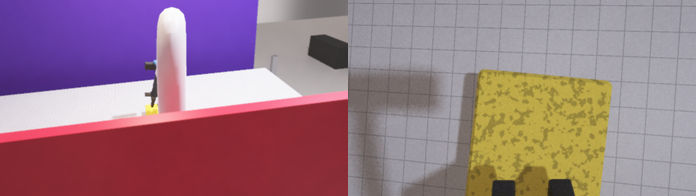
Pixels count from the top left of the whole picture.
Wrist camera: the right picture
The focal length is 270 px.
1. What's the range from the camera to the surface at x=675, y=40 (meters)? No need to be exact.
About 0.16 meters.
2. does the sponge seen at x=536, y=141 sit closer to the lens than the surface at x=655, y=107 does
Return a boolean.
True
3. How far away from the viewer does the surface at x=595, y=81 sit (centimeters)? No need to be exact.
About 13 centimeters.
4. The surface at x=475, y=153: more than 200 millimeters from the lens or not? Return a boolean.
False
